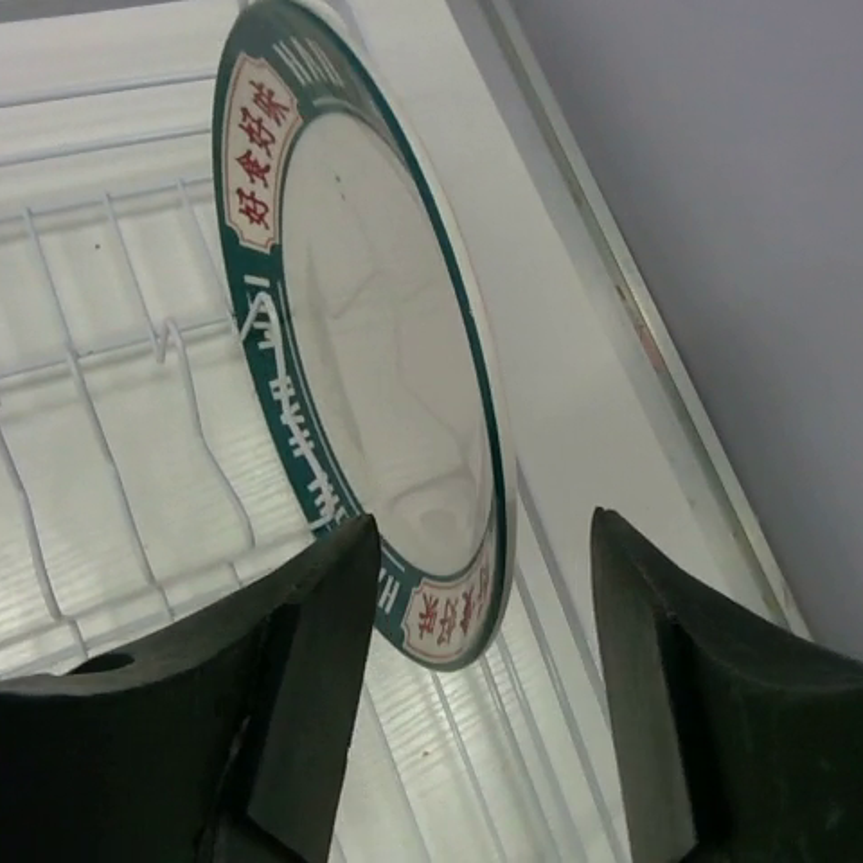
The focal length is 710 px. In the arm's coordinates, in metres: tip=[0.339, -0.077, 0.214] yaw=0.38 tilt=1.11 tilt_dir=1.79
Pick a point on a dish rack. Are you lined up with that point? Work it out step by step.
Dish rack: pixel (58, 450)
Where the gripper would land if lowered straight down: (414, 549)
Error right in the image ≈ -0.131 m
Error up in the image ≈ 0.045 m
Image right, in the arm's axes = (cos(yaw), sin(yaw)) = (cos(0.38), sin(0.38)) = (0.929, 0.371)
Image up, in the arm's axes = (-sin(yaw), cos(yaw)) = (-0.371, 0.929)
Move = error right × image right + error up × image up = -0.131 × (0.929, 0.371) + 0.045 × (-0.371, 0.929) = (-0.138, -0.007) m
New position = tip + move = (0.339, -0.077) + (-0.138, -0.007) = (0.201, -0.084) m
Distance to move = √((-0.138)² + (-0.007)²) = 0.138 m
Lined up (within 0.02 m)? 0.138 ≥ 0.02, so no
